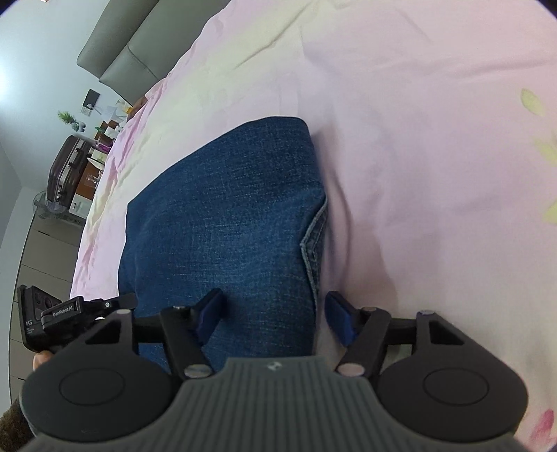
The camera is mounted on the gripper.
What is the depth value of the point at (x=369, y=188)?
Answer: around 123 mm
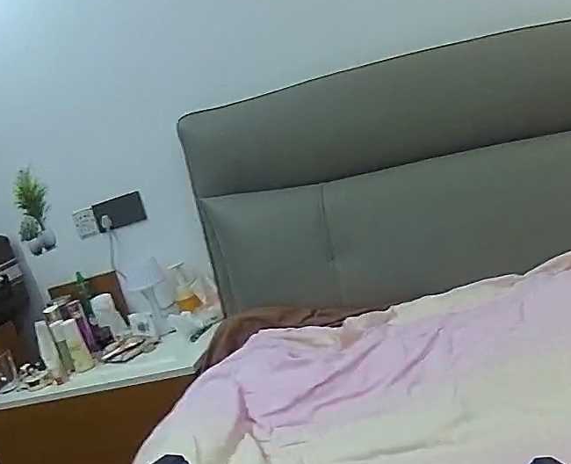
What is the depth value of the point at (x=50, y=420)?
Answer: around 1569 mm
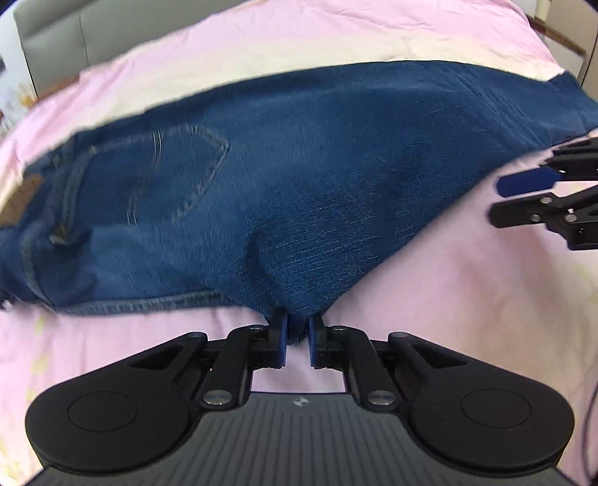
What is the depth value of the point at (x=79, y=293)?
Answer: around 184 mm
